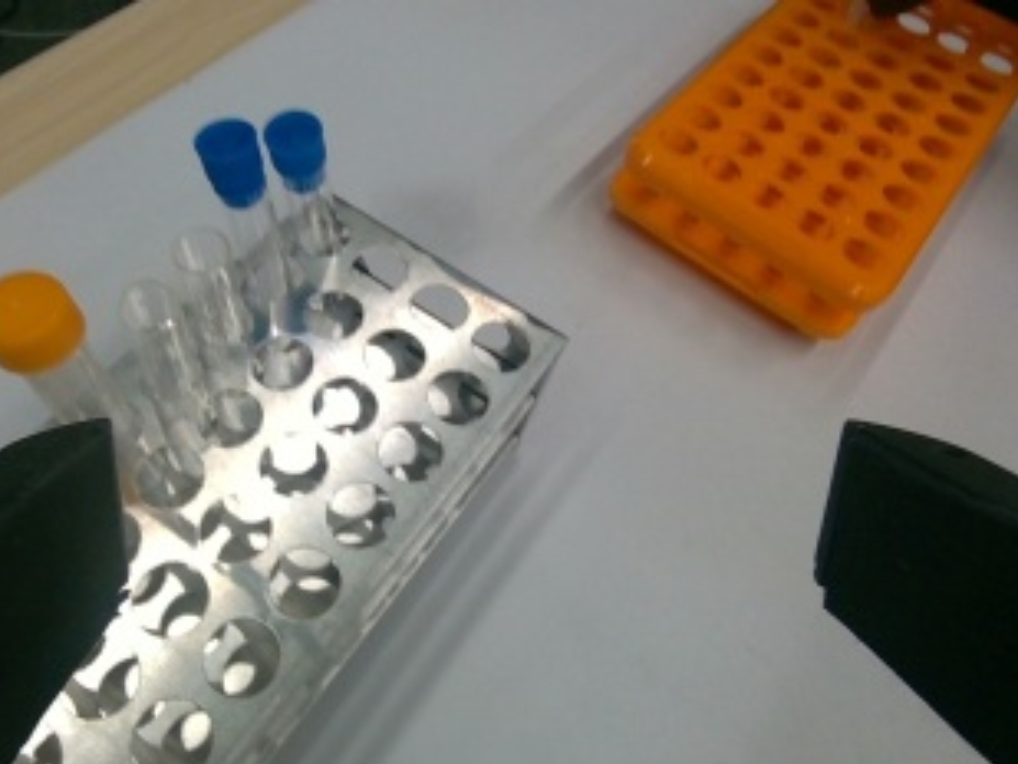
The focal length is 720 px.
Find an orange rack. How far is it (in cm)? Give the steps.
Location: (798, 163)
Endpoints: (722, 56), (948, 204)
Size in pixels = √((948 − 722)² + (204 − 56)²) = 270 px
Physical size ≈ 12.2 cm
Distance from the camera = focal length × physical size ÷ size in pixels = 720 × 12.2 ÷ 270 = 32.5 cm
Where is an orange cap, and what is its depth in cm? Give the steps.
Location: (24, 311)
Endpoints: (0, 282), (55, 364)
Size in pixels = √((55 − 0)² + (364 − 282)²) = 99 px
Physical size ≈ 2.1 cm
Distance from the camera = focal length × physical size ÷ size in pixels = 720 × 2.1 ÷ 99 = 15.3 cm
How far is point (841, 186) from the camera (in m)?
0.31
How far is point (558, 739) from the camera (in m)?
0.24
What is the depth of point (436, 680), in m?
0.24
